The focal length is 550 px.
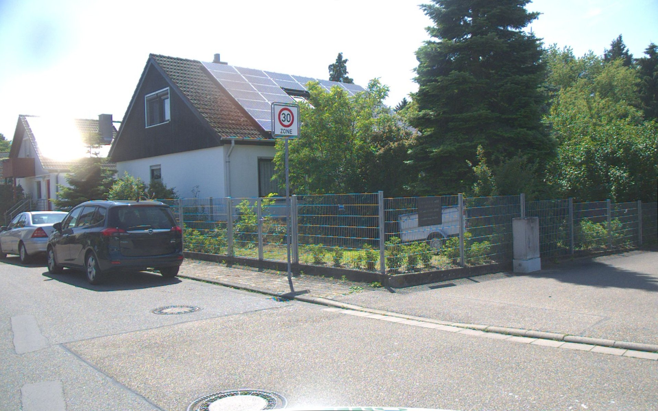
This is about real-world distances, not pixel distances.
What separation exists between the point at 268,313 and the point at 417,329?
91.6 inches

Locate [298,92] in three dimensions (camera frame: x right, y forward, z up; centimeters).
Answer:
(-167, 2579, 485)

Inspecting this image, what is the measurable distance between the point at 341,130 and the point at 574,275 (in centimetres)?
872

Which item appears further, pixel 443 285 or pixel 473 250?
pixel 473 250

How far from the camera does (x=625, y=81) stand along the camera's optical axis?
260ft

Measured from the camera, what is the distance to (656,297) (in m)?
8.68

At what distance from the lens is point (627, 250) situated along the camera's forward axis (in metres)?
16.9

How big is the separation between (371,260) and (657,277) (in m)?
5.84

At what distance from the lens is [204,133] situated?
20.1 meters

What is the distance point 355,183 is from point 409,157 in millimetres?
1981

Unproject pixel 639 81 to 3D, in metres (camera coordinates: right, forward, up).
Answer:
(37.58, 68.20, 14.20)

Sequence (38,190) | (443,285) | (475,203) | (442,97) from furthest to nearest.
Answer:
1. (38,190)
2. (442,97)
3. (475,203)
4. (443,285)

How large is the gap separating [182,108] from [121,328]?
15321 millimetres

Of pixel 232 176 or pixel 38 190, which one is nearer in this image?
pixel 232 176

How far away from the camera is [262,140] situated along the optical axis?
780 inches

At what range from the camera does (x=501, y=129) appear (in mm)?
15485

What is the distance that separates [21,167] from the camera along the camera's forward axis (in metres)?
36.4

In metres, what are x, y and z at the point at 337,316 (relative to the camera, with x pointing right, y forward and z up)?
(0.04, 7.75, -1.52)

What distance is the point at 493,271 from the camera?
11836 mm

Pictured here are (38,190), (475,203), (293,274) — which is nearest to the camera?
(293,274)

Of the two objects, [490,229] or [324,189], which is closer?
[490,229]

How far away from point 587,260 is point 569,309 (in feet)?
24.3

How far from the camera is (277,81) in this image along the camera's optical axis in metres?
25.4
